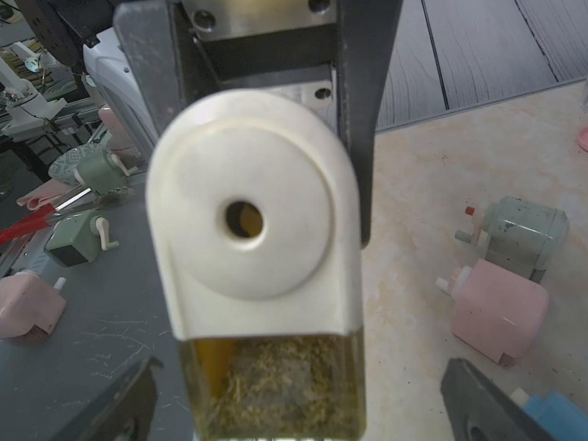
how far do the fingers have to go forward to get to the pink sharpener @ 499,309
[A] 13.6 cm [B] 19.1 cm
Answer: [A] 13.6 cm
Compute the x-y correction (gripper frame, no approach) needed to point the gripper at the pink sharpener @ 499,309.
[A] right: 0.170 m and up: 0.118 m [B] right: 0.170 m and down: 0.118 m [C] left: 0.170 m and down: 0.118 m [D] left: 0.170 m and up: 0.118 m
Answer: [B] right: 0.170 m and down: 0.118 m
